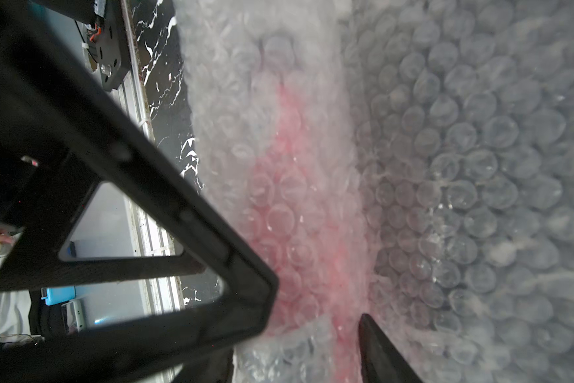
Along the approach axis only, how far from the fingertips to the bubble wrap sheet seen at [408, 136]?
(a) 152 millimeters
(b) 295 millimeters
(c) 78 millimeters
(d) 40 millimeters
d
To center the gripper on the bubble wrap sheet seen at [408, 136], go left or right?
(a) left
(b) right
b
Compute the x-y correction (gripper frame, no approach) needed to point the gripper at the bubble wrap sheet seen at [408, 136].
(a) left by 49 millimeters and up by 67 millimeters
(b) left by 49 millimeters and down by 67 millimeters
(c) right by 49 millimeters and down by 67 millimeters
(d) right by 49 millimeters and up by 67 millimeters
d
